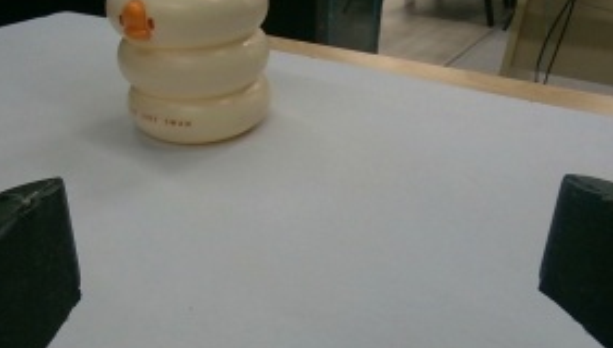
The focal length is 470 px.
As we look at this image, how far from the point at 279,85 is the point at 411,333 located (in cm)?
27.5

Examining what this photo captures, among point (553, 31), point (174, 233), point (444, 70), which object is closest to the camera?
point (174, 233)

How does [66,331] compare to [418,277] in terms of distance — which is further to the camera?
[418,277]

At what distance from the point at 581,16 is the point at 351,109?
1264 millimetres

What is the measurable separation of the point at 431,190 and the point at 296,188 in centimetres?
7.8

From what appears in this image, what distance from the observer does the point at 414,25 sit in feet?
10.80

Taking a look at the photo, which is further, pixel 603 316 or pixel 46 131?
pixel 46 131

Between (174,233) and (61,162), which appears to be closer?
(174,233)

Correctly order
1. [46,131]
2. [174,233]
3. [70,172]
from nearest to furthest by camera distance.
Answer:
[174,233] → [70,172] → [46,131]

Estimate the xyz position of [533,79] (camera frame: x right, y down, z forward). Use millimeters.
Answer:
(683, -283, 1487)

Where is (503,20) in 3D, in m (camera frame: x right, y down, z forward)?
(1.320, -1.029, 3.333)

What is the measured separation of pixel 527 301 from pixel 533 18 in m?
1.43

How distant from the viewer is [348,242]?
0.24m

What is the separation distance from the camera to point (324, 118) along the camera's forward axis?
1.189 feet

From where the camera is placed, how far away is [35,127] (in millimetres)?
346

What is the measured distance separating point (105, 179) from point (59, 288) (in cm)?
22.1

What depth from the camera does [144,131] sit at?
0.33 m

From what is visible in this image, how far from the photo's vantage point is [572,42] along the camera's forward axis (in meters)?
1.39

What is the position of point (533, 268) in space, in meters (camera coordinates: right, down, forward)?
(0.105, 0.044, 0.223)

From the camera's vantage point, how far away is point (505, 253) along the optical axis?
0.23 metres

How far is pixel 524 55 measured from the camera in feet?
4.86

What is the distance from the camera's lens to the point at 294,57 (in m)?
0.48

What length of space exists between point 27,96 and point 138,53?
0.17m
